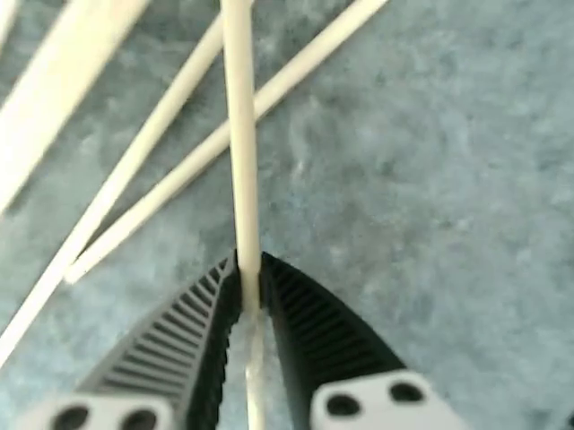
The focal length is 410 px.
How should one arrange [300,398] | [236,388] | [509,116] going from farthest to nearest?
[236,388]
[509,116]
[300,398]

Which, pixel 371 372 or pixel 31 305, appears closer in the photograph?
pixel 371 372

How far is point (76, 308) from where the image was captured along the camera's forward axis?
15.7 cm

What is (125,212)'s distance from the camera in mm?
138

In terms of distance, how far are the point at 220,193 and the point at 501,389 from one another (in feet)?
0.469

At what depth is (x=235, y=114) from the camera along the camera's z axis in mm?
99

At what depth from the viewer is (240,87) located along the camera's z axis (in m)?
0.096

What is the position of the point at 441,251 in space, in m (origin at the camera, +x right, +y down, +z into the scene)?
(0.057, 0.014, 0.143)

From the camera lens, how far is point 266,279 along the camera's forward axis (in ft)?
0.384

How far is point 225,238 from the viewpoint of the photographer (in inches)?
5.62

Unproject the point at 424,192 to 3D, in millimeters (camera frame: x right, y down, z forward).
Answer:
(48, -7, 134)

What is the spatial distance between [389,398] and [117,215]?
0.105 meters

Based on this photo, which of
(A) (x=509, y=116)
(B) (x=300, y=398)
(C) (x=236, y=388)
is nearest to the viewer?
(B) (x=300, y=398)

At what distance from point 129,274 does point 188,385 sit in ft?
0.255

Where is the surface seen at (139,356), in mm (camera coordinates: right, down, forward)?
(-30, 31, 89)

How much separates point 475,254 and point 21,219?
15.7 centimetres

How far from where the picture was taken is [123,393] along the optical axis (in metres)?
0.078

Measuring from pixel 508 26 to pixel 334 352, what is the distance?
0.100 metres

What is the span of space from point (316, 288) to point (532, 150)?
3.21 inches

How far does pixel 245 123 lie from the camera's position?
101 mm

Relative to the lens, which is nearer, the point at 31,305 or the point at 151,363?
the point at 151,363

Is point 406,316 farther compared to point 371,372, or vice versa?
point 406,316

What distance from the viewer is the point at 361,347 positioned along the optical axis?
0.087 m
